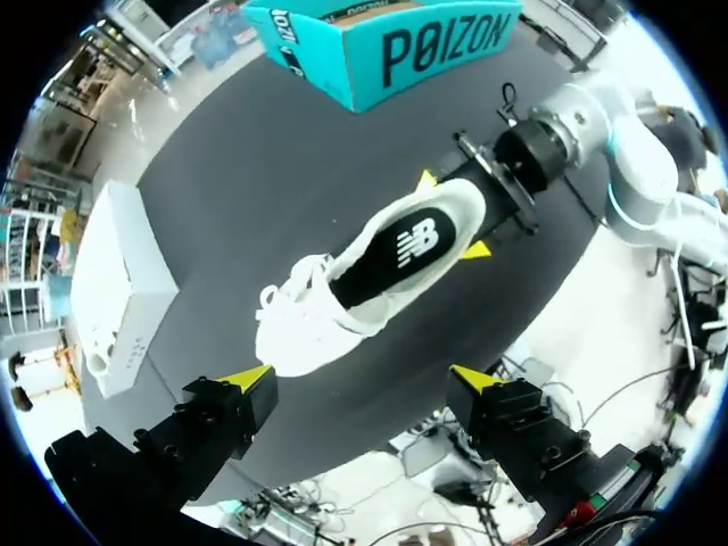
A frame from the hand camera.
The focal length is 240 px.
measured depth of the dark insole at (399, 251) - 253 mm.
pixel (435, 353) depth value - 292 mm.
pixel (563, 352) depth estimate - 953 mm.
